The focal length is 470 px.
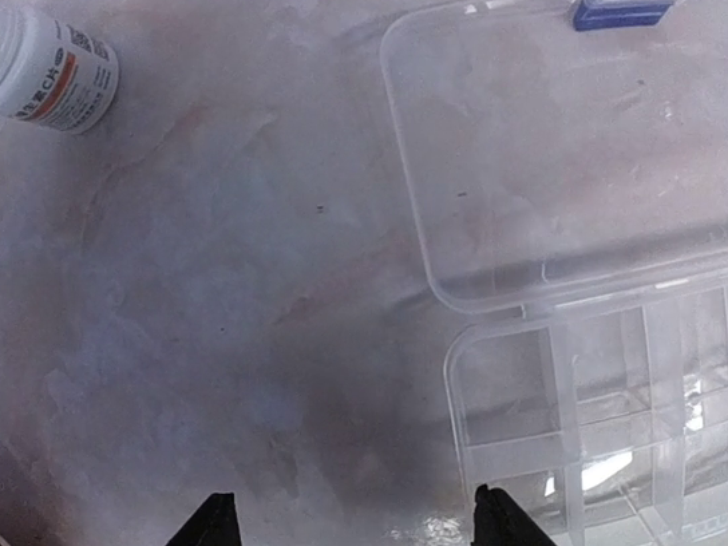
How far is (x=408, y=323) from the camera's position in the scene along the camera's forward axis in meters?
0.114

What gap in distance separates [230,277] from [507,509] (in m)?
0.088

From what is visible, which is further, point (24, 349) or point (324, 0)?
point (24, 349)

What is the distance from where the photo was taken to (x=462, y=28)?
11.0 centimetres

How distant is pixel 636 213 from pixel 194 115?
0.397ft

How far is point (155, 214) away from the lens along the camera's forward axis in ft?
0.419

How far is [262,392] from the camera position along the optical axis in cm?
12.2

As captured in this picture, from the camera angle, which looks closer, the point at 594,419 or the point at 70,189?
the point at 594,419

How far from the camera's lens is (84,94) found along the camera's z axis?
118mm

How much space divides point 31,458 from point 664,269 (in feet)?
0.728

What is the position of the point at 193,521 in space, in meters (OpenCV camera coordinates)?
(-0.032, 0.047, 0.077)

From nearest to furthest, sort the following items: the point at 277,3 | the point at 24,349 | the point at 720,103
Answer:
1. the point at 720,103
2. the point at 277,3
3. the point at 24,349

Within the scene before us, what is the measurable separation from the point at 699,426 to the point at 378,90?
0.123 metres

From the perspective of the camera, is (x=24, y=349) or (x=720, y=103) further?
(x=24, y=349)

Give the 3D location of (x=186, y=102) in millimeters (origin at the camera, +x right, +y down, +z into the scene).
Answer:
(-51, -50, 125)

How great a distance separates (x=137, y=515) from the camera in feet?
0.437

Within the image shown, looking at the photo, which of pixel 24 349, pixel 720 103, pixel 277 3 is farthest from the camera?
pixel 24 349

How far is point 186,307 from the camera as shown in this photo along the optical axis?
0.126 m

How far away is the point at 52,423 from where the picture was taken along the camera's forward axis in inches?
5.50

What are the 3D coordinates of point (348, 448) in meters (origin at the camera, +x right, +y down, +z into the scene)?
(-0.004, 0.046, 0.118)

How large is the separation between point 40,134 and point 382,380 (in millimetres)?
145

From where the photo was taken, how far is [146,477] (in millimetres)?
131

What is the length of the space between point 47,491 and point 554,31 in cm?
23.1
